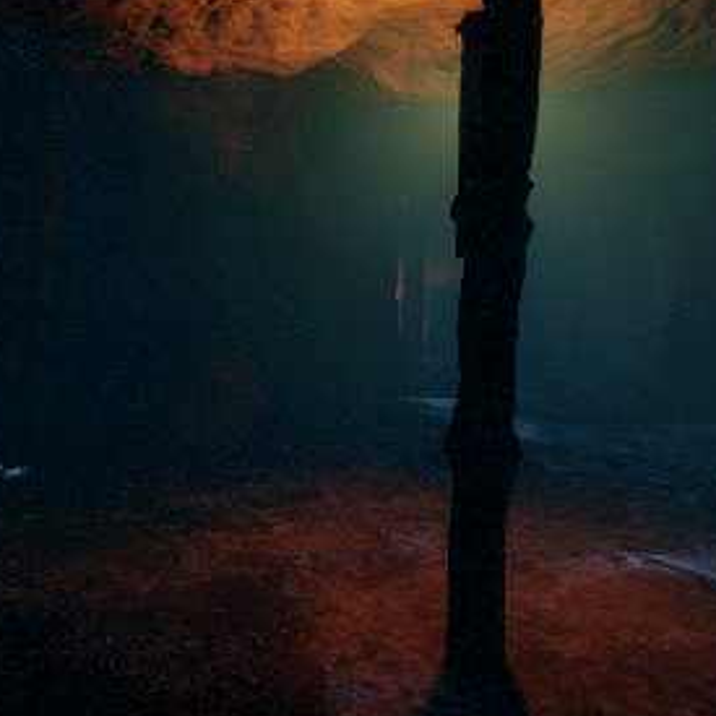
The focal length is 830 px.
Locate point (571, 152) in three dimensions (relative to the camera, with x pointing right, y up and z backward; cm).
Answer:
(371, 374, -1548)

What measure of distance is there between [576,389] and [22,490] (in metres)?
13.3

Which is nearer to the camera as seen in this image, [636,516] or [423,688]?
[423,688]

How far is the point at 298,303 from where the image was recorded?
1358 cm

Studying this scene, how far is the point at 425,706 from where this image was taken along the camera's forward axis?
5.13m

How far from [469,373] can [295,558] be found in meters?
2.50

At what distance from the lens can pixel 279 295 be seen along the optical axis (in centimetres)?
1357

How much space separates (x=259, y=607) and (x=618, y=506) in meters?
4.79

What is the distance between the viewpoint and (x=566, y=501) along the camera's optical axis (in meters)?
9.57

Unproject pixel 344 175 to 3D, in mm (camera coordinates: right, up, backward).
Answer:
(-274, 3142, -14171)

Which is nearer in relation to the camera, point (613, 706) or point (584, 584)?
point (613, 706)

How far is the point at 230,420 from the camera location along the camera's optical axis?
33.4 feet

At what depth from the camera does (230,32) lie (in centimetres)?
729

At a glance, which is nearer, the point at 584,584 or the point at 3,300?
the point at 584,584

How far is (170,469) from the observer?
9401mm

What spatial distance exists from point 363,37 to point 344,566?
5368mm

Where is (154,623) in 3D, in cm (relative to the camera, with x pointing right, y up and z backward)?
(-139, -175, -565)

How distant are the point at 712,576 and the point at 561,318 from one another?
59.6 feet

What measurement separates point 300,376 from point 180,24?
7.25 meters

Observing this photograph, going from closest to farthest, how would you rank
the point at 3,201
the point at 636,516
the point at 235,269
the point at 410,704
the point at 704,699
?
the point at 410,704 → the point at 704,699 → the point at 3,201 → the point at 636,516 → the point at 235,269

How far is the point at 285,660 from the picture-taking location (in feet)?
17.9

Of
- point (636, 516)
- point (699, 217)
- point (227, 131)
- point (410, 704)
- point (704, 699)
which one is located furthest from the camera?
point (699, 217)

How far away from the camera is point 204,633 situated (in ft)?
18.4
